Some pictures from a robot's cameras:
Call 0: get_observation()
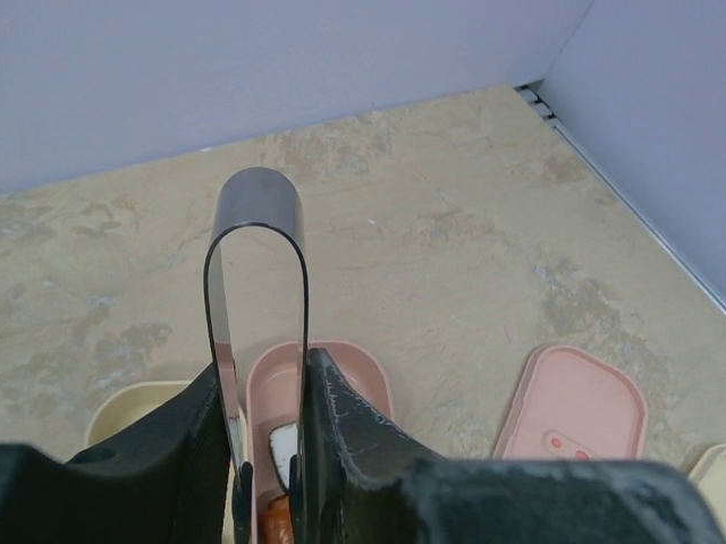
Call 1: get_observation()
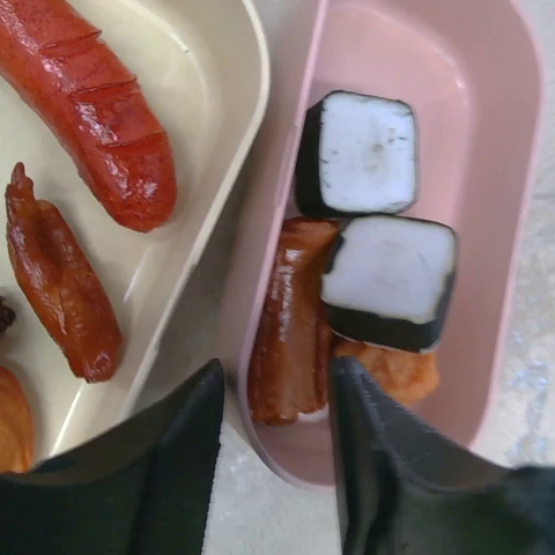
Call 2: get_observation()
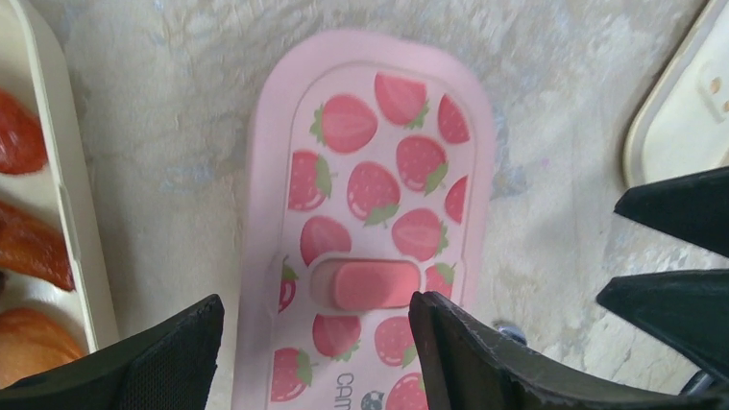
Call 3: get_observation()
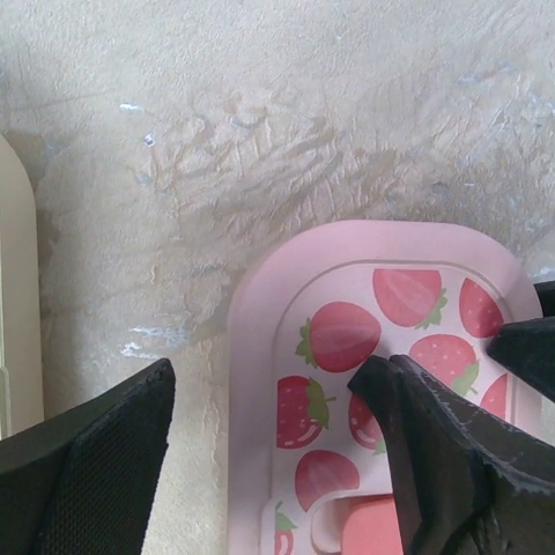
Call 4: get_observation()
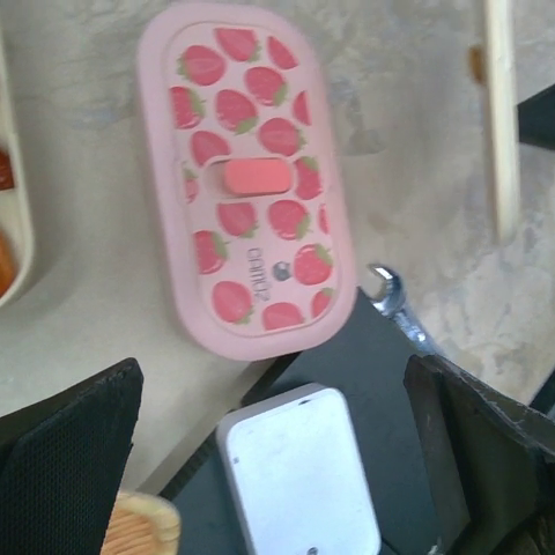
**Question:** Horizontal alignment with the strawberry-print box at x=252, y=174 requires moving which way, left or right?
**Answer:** left

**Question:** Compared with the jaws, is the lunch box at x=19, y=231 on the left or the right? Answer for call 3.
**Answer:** left

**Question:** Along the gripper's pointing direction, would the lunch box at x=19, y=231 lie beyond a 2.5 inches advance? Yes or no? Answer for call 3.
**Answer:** No.

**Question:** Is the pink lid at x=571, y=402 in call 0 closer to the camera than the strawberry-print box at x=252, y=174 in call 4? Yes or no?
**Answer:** No.

